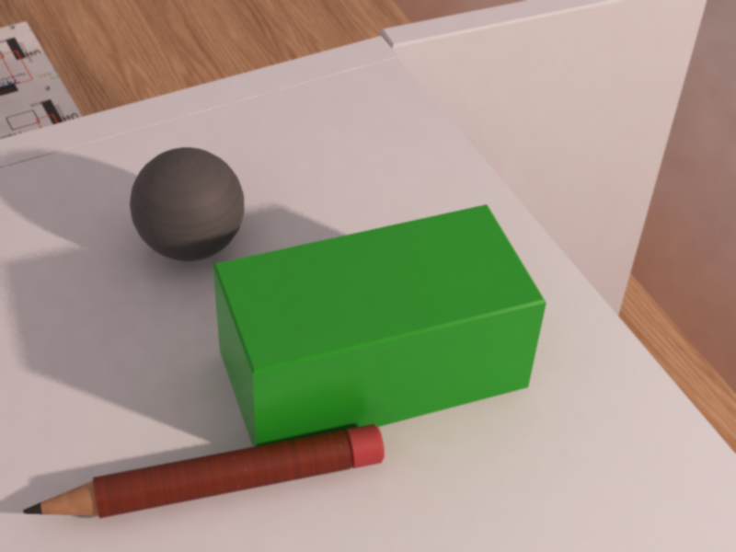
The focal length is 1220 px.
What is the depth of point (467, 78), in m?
0.559
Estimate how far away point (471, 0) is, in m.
1.370
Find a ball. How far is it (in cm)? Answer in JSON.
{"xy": [187, 203], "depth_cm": 40.6}
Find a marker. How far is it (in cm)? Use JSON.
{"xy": [219, 474], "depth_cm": 35.9}
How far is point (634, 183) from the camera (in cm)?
65.9
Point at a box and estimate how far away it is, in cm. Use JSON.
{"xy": [376, 326], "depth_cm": 35.9}
